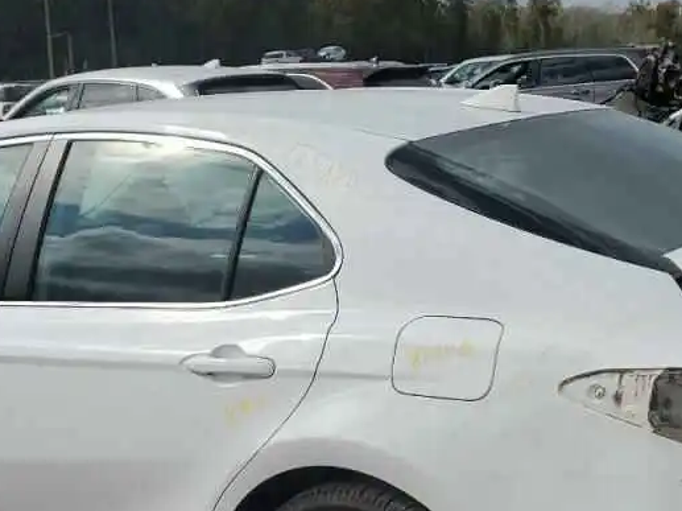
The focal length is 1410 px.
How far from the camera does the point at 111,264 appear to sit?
3857mm

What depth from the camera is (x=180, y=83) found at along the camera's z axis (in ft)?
38.9

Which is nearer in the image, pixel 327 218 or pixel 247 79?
pixel 327 218

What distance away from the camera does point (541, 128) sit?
3.97m

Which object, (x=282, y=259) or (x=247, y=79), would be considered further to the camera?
(x=247, y=79)

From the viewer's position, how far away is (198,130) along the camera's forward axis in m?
3.87

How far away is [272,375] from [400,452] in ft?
1.40

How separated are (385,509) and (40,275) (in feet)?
4.44

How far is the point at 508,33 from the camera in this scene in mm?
74605

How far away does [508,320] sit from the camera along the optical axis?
312 centimetres

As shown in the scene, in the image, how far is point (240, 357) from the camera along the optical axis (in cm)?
346

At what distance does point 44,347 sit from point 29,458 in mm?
323

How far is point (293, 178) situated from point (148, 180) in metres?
0.50

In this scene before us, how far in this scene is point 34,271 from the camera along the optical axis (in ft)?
13.1

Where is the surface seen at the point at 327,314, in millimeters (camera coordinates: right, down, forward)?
(-32, 143, 3376)

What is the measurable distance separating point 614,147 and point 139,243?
4.40 ft

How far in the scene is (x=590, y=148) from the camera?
154 inches

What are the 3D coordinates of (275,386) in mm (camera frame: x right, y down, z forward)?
(-160, 316, 3390)

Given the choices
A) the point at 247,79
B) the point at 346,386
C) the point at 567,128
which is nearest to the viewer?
the point at 346,386

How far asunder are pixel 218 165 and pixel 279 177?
0.22 metres

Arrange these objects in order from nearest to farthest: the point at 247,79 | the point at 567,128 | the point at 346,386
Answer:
the point at 346,386
the point at 567,128
the point at 247,79

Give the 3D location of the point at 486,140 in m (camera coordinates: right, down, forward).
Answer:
(0.38, -0.30, 3.77)
